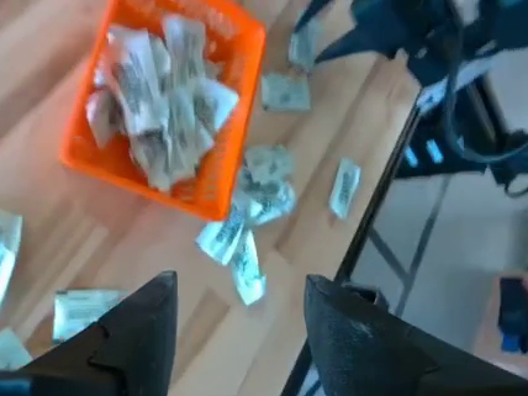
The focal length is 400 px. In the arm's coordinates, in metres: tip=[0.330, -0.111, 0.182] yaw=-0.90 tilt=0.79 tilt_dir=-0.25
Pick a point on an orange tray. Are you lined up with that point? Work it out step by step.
Orange tray: pixel (200, 196)
Spot straight below the gripper: (46, 278)
Gap right in the image ≈ 0.094 m
Gap up in the image ≈ 0.057 m
Image right, in the arm's axes = (cos(yaw), sin(yaw)) = (cos(-0.90), sin(-0.90)) = (0.622, -0.783)
Image up, in the arm's axes = (-sin(yaw), cos(yaw)) = (0.783, 0.622)
Move = gap right × image right + gap up × image up = 0.094 × (0.622, -0.783) + 0.057 × (0.783, 0.622) = (0.103, -0.038) m
Target = tip + move = (0.330, -0.111) + (0.103, -0.038) = (0.433, -0.149) m
Length of the move = √(0.103² + (-0.038)²) = 0.110 m
Lined up (within 0.02 m)? 0.110 ≥ 0.02, so no
